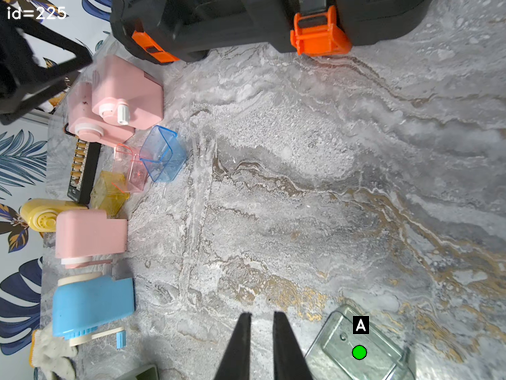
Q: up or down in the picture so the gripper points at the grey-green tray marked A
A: down
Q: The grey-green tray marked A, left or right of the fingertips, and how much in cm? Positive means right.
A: +7.2
